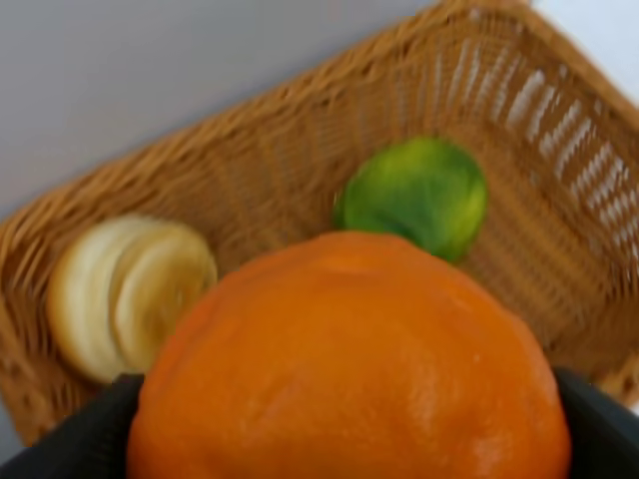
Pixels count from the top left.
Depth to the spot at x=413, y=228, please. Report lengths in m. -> 0.240
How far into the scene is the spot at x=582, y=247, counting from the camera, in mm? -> 315
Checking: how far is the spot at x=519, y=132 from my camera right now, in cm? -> 33.3
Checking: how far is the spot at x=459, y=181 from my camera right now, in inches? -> 9.7
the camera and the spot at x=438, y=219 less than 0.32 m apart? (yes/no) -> Yes.
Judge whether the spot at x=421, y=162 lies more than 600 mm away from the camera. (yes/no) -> No.
